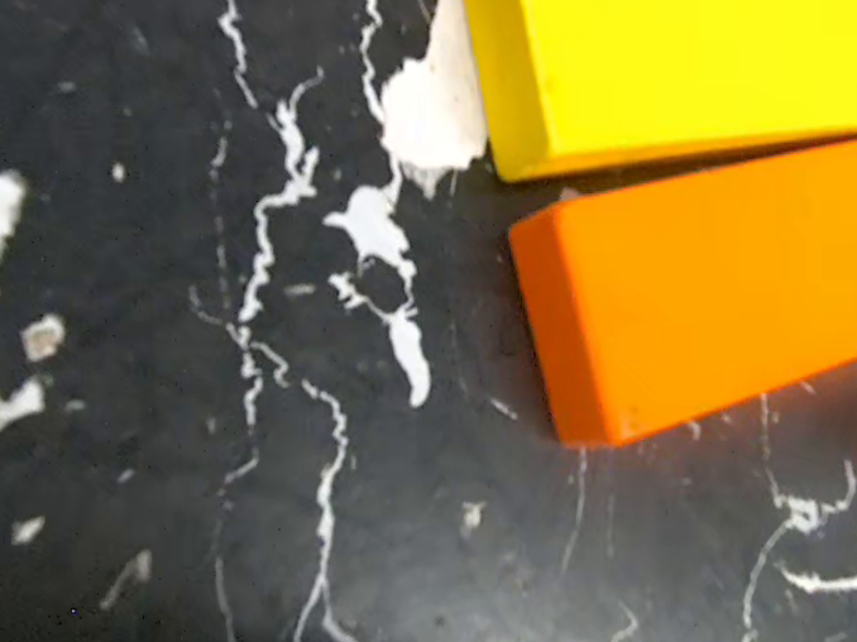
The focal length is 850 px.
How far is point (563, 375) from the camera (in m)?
0.108
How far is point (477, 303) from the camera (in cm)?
11.3
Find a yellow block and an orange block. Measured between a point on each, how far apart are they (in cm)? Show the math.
Yellow block: at (661, 33), depth ≈ 10.9 cm
Orange block: at (703, 286), depth ≈ 10.9 cm
Offset in the image plane ≈ 3.1 cm
Depth offset = 10.9 − 10.9 = 0.0 cm
Straight-line distance = √(offset in the image plane² + depth offset²) = √(3.1² + 0.0²) = 3.1 cm
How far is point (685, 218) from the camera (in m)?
0.108
